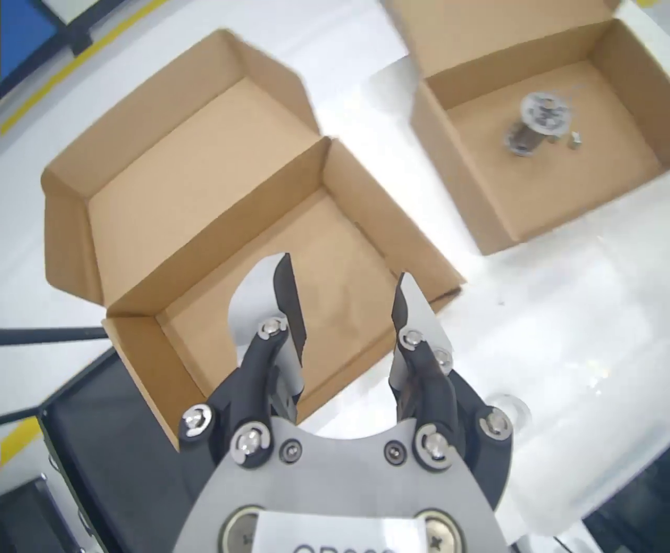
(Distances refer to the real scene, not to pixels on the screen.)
Input: Measure the straight-line distance from pixel (x=410, y=20) to pixel (x=230, y=111).
Output: 246 mm
Input: Measure the straight-line distance from pixel (x=540, y=98) to pixel (x=472, y=268).
Output: 209 mm
Input: Measure the straight-line distance from pixel (x=430, y=328) to pixel (x=565, y=246).
Output: 326 mm
Input: In this image, is pixel (x=230, y=111) over 800 mm away from the camera?
Output: No
Input: From this vantage point, how far off is pixel (x=430, y=328)?
Output: 97 mm
